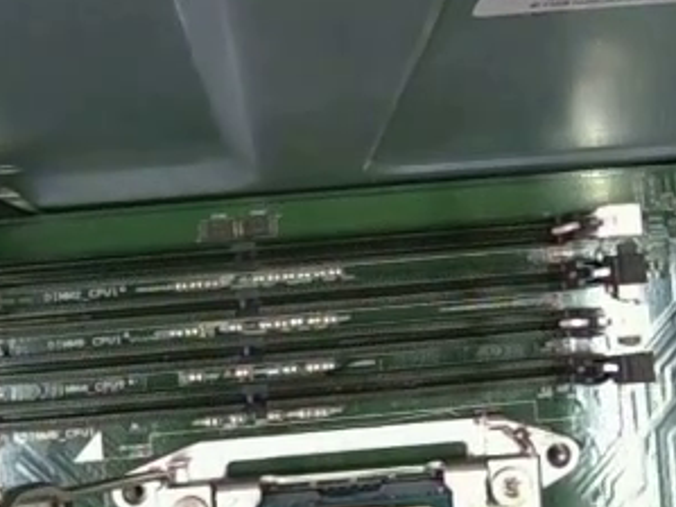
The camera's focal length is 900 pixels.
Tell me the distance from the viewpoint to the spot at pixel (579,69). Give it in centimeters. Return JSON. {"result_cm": 12.7}
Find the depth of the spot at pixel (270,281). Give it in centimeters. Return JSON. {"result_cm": 19.7}
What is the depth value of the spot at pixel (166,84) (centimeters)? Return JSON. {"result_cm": 12.2}
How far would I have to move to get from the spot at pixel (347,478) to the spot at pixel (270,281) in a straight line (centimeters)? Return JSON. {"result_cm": 4.6}
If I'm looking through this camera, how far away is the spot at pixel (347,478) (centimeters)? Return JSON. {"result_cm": 19.2}
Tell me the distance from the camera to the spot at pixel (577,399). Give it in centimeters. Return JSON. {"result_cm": 20.0}
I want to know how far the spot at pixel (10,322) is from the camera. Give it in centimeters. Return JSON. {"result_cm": 19.2}
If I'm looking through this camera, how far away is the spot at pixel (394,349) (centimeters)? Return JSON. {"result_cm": 19.7}
